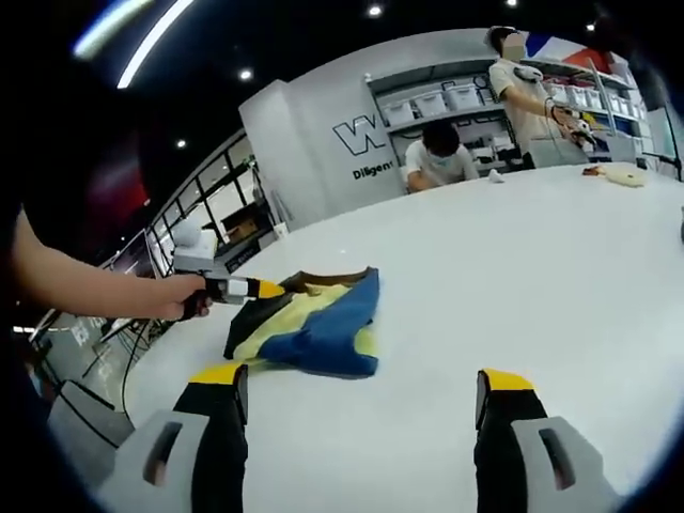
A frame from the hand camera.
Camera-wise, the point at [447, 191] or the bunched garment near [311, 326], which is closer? Closer: the bunched garment near [311, 326]
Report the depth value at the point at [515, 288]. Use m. Close to 0.2 m.
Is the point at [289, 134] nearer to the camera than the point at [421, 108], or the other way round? The point at [421, 108], it seems.
